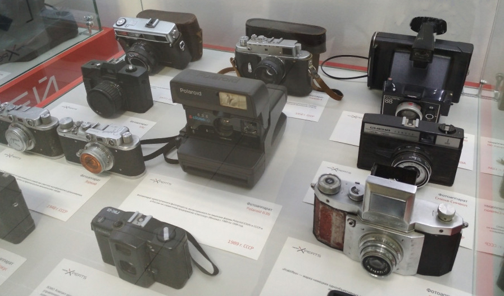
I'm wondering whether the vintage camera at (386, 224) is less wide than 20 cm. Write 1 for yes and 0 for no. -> 1
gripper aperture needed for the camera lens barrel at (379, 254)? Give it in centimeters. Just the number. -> 4.5
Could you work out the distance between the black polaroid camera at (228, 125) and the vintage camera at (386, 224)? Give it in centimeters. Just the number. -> 23.3
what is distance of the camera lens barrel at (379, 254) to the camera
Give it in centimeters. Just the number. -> 70.1
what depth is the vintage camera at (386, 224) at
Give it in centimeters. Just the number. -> 69.9
